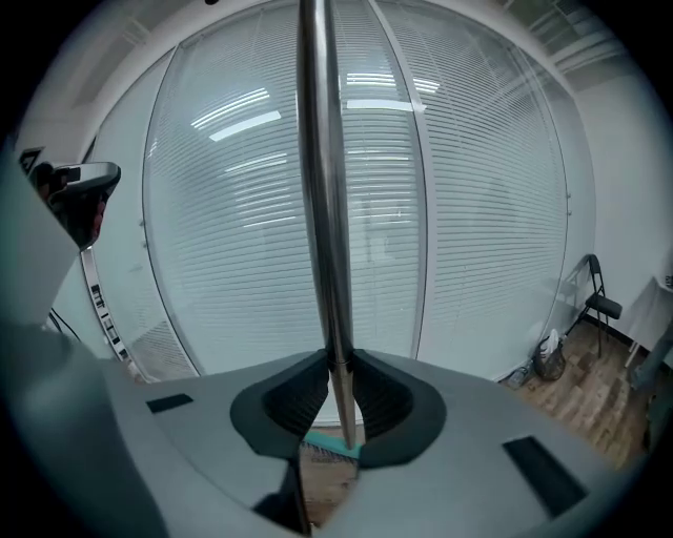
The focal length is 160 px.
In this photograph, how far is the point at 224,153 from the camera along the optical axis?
337 millimetres

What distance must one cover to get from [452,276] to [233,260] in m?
0.67

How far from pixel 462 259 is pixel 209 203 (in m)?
0.79

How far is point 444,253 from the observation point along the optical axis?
1.357ft

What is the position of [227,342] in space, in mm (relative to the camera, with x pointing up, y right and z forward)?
(-277, -439, 517)

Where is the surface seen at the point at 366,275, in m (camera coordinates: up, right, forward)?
(-0.012, 0.075, 0.437)

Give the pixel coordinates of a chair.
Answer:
(599, 306)

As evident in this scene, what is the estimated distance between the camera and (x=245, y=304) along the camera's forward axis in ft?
1.53

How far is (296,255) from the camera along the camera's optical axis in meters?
0.42

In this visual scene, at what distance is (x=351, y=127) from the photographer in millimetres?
322

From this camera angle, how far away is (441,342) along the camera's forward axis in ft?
1.65

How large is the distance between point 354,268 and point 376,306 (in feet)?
0.46

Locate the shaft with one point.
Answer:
(324, 211)

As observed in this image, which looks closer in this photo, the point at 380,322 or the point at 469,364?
the point at 380,322

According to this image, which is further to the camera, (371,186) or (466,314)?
(466,314)

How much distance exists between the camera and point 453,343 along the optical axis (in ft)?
1.67

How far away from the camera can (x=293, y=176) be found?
362 millimetres

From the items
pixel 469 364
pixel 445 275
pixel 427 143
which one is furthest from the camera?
pixel 469 364

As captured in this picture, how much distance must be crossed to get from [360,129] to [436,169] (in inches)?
9.01
